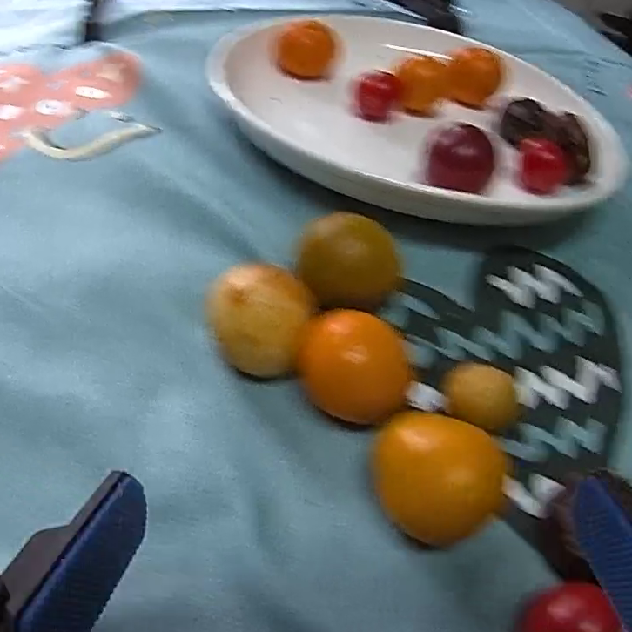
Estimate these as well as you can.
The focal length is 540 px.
When you look at this photo, can you tell me which of the two, the yellow fruit near (259,318) or the red tomato near (568,627), is positioned farther away from the camera that took it?

The yellow fruit.

Would the yellow fruit near (259,318) make it through a 1.9 cm-wide passage?

No.

What's the length of the vector from the red tomato near (568,627) to the yellow fruit near (259,318)?

13.2 cm.

